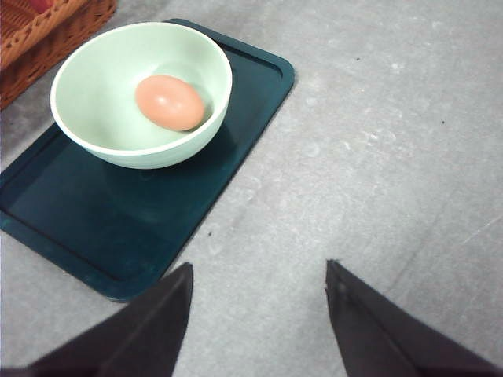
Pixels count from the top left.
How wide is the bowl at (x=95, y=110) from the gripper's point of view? 134mm.
